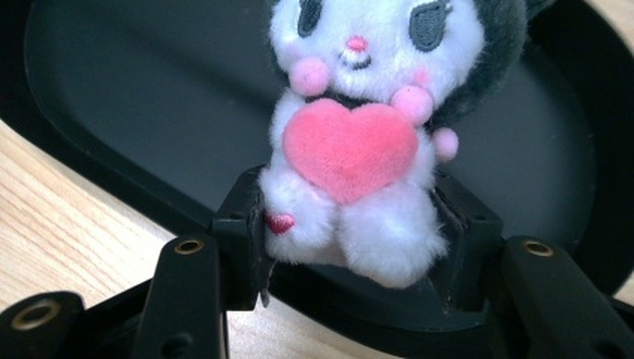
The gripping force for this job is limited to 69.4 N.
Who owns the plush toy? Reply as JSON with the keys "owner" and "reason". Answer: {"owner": null, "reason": "The photo can't show who owns the toy."}
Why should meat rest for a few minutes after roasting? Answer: Resting lets the juices settle back through the meat, so less runs out when it is sliced.
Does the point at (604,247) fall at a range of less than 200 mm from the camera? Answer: yes
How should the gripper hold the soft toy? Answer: Close gently around its body with just enough force to keep it from slipping, so the fabric isn't crushed or torn.
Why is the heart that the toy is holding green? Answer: It's pink, not green.
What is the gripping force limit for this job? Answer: 69.4 N
